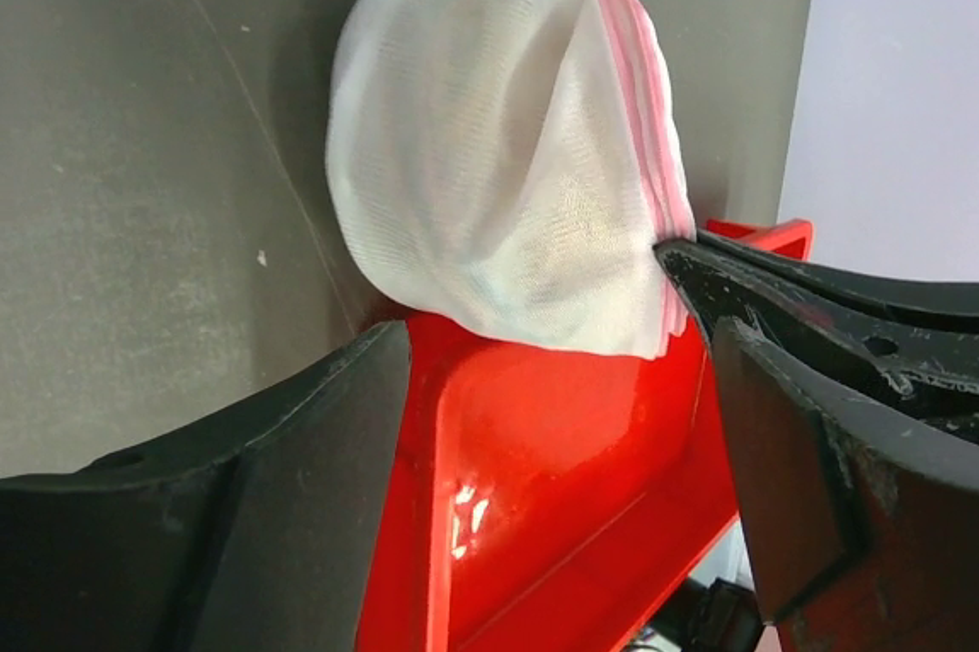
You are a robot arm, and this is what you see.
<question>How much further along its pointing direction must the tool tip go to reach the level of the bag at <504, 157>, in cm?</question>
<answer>9.4 cm</answer>
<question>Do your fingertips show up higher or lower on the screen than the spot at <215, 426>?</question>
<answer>higher</answer>
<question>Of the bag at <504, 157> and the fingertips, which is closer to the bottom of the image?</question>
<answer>the fingertips</answer>
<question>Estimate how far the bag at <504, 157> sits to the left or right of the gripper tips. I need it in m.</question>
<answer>left by 0.019 m</answer>
